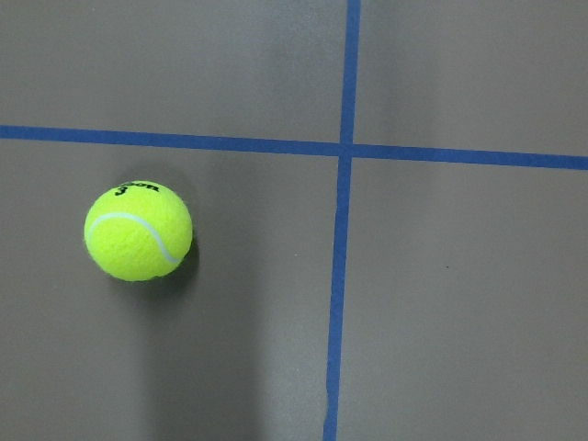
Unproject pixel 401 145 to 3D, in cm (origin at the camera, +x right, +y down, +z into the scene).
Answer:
(8.1, -5.6, 32.4)

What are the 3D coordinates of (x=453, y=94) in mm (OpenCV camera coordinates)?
(121, -95, 322)

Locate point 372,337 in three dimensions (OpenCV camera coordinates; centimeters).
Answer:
(6.0, 9.1, 32.6)

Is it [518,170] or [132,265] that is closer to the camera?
[132,265]

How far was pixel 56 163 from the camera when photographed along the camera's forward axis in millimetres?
327

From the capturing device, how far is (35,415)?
329 mm

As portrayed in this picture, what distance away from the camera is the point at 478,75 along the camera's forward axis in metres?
0.322

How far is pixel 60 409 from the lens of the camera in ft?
1.080

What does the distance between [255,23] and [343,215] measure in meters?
0.161

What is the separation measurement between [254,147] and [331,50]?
3.68 inches

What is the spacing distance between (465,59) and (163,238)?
0.257m

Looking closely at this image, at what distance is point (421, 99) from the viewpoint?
12.71 inches

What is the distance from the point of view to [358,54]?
32.3 centimetres

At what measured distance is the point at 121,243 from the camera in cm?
26.2

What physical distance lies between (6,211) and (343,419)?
1.004 ft

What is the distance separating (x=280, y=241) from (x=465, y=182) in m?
0.148

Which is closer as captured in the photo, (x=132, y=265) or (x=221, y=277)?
(x=132, y=265)

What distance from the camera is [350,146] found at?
32.4cm

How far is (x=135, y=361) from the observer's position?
0.328m

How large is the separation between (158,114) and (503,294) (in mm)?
298
